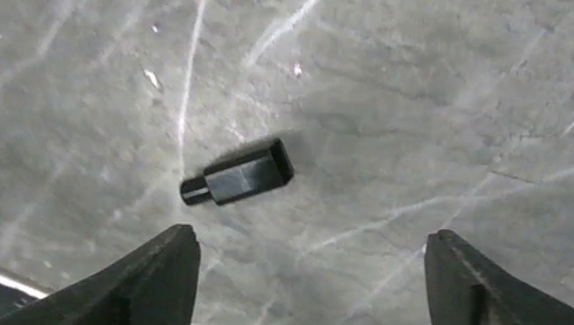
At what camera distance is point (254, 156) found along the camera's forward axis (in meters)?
0.18

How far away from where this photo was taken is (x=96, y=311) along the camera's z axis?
9.7cm

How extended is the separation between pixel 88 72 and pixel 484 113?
0.401 feet

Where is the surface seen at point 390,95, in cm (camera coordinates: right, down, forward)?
(3.0, -1.9, 17.2)

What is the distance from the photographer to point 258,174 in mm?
179

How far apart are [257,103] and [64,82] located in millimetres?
64

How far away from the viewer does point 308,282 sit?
0.20 meters

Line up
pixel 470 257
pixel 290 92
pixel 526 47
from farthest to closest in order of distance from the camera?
pixel 290 92 → pixel 526 47 → pixel 470 257

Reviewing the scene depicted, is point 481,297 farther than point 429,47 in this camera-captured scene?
No

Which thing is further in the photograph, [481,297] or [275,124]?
[275,124]

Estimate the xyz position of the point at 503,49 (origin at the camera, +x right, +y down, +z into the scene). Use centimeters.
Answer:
(5.9, -3.1, 16.0)

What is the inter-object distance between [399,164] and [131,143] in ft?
0.28

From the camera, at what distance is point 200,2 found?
0.18 metres

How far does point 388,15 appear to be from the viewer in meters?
0.17

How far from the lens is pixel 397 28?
0.545 ft

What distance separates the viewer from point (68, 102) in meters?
0.20

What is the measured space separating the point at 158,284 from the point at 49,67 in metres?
0.11

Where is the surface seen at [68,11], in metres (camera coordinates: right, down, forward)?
(-0.066, -0.046, 0.190)

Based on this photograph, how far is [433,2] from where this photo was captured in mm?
162

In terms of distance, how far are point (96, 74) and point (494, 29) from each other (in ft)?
0.40

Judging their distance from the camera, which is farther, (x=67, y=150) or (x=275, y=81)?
(x=67, y=150)

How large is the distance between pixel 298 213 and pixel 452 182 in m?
0.05

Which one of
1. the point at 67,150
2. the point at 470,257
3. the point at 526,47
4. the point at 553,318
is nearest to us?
the point at 553,318
